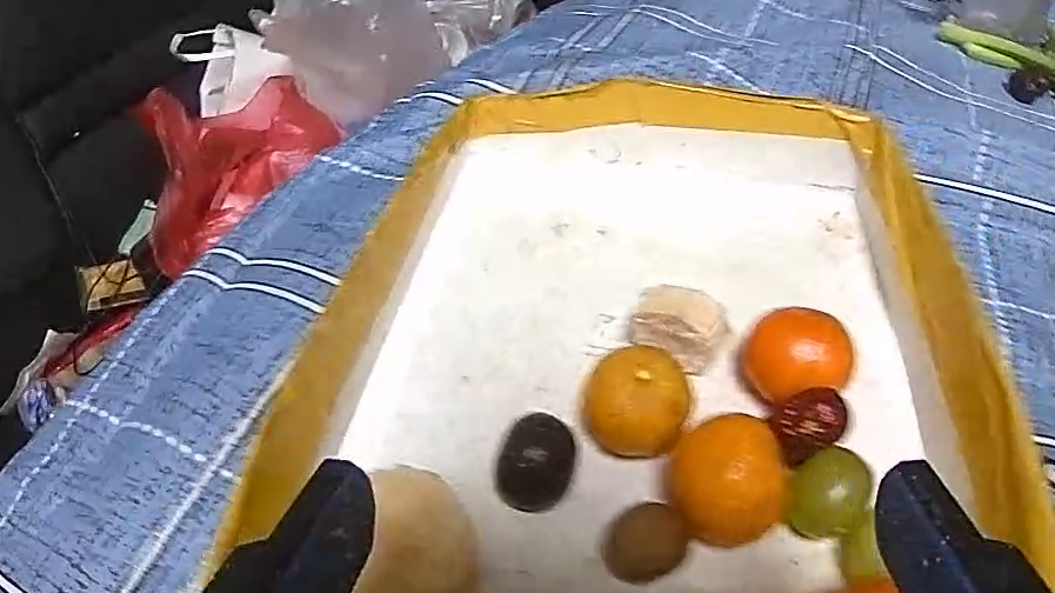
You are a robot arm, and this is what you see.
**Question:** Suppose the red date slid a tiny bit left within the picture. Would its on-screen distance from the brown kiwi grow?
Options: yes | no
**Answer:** no

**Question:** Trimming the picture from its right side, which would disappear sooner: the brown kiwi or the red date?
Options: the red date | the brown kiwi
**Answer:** the red date

